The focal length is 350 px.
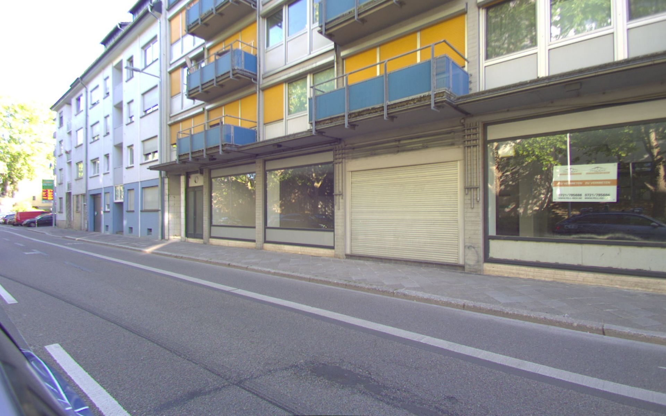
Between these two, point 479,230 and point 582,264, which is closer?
point 582,264

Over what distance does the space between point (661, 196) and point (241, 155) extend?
62.2 ft

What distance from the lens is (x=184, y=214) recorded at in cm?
1724

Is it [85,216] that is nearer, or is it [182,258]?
[182,258]

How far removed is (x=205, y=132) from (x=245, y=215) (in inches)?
204

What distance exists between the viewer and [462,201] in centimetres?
817

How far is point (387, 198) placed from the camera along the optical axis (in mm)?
9541

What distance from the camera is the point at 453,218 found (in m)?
8.33

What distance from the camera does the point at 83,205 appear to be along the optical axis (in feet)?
100.0

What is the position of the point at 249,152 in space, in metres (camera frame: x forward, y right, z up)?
(12.65, -2.86, 1.92)

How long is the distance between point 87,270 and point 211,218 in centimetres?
634

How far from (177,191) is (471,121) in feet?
51.8

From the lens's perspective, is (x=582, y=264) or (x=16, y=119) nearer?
(x=582, y=264)

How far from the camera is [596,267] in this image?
6.49 metres

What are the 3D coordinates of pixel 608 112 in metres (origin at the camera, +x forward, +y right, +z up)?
(6.40, 5.19, 1.69)

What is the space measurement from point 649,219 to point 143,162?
27.0 m

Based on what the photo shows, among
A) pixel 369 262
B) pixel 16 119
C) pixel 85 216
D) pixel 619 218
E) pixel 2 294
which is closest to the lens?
pixel 2 294

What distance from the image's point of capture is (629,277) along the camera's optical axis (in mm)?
6163

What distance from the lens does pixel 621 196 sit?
6.31m

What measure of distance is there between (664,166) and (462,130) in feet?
31.8

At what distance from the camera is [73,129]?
32130mm

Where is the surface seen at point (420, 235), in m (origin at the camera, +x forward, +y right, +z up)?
(8.87, 2.37, -0.73)

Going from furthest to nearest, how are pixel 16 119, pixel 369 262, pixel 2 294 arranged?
pixel 16 119, pixel 369 262, pixel 2 294
